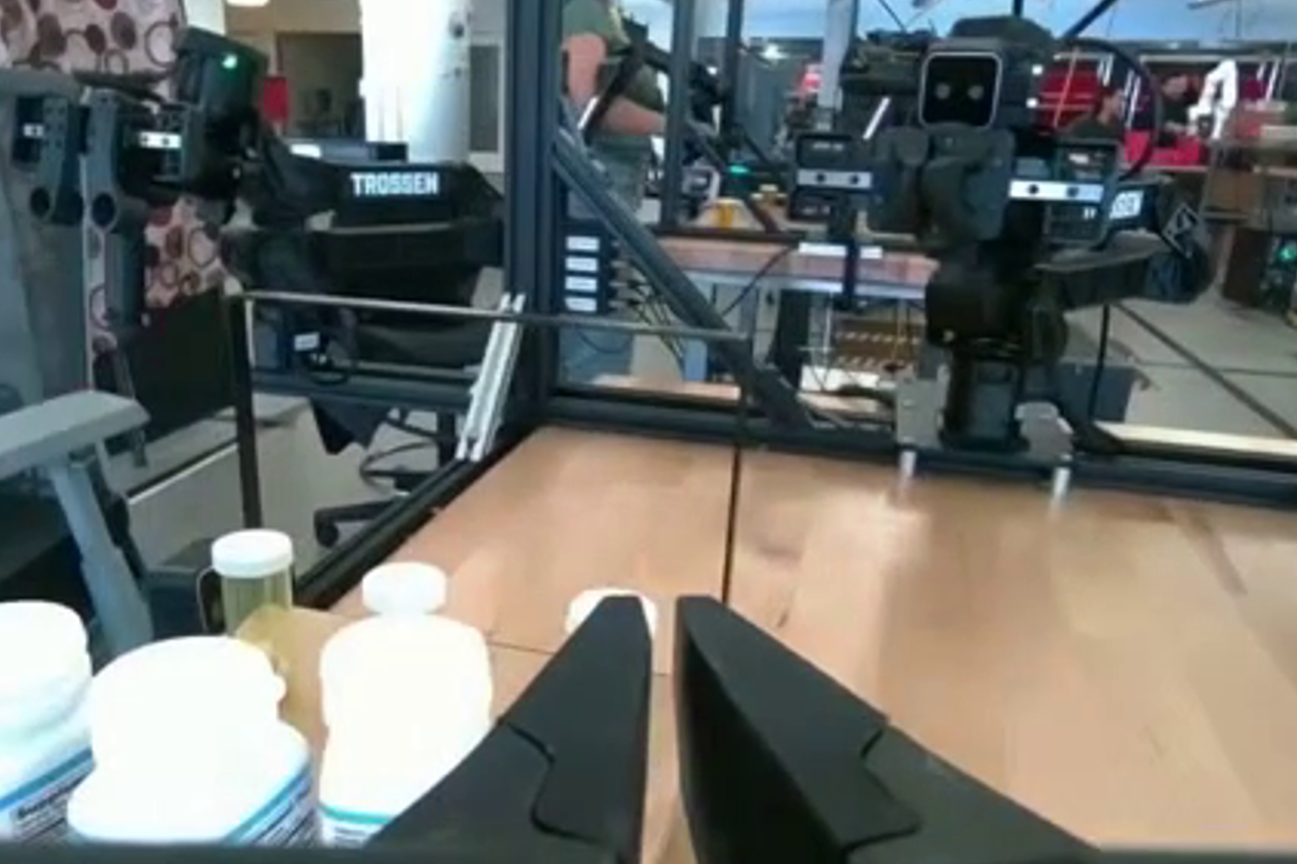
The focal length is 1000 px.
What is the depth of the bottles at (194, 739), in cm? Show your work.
True span ≈ 4.6 cm
Edges: (93, 739), (305, 739)
Span in pixels = 305 - 93 = 212 px
Depth = focal length * true span / span in pixels = 1000 * 4.6 / 212 = 21.7 cm
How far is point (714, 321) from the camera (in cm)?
77.9
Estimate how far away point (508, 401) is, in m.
0.824
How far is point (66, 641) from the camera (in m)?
0.239
